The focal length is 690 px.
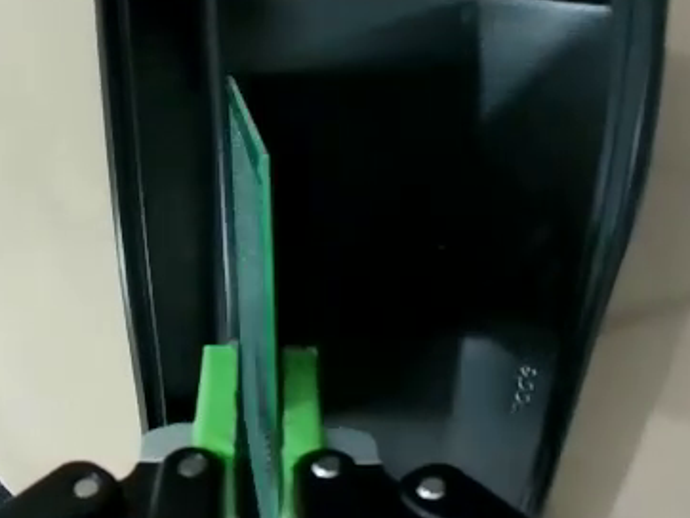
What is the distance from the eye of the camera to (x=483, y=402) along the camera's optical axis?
0.162m

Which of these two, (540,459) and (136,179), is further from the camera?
(136,179)

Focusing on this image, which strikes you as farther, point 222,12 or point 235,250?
point 235,250

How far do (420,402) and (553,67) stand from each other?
92mm

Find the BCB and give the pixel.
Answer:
[254,223]

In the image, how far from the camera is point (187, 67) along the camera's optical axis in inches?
7.05

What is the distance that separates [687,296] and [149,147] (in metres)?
0.140

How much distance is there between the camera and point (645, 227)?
0.127 meters

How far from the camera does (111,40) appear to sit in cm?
16.4

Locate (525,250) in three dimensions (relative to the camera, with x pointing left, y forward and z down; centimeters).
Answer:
(-3.8, 14.2, -0.1)

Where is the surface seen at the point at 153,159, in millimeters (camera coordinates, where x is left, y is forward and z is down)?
(53, 182, -28)

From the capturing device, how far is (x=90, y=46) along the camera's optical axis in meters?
0.217

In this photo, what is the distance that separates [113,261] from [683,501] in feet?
0.697

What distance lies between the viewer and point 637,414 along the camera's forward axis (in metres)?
0.141

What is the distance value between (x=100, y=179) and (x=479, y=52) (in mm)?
161

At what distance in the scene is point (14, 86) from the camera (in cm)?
26.1

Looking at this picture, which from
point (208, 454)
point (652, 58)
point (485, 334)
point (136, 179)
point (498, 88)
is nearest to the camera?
point (652, 58)

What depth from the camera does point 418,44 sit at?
14.0 cm
